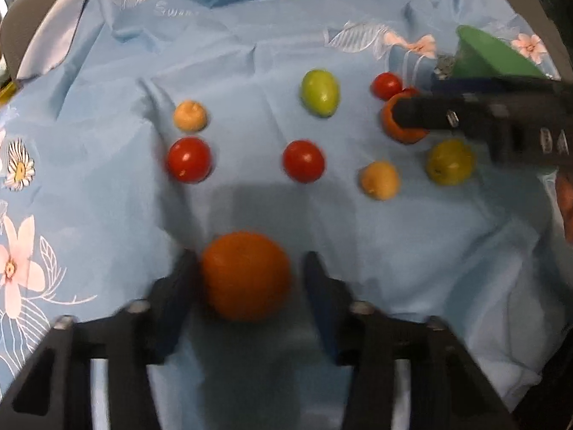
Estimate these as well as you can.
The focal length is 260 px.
Does the large orange at pixel (246, 281) have a width smaller than 9 centimetres?
Answer:
yes
From the blue flowered cloth at pixel (252, 40), is the large orange at pixel (246, 281) down or up in the frame?
Answer:
down
which direction in depth does the green fruit at pixel (319, 92) travel to get to the large orange at pixel (246, 281): farther from the camera or closer to it?
Answer:
closer
Would you say the blue flowered cloth at pixel (252, 40) is closer to the viewer than the large orange at pixel (246, 281), or farther from the viewer?
Answer:
farther
If the green fruit at pixel (319, 92) is your reference, is the large orange at pixel (246, 281) up or down in this image?
Answer:
down
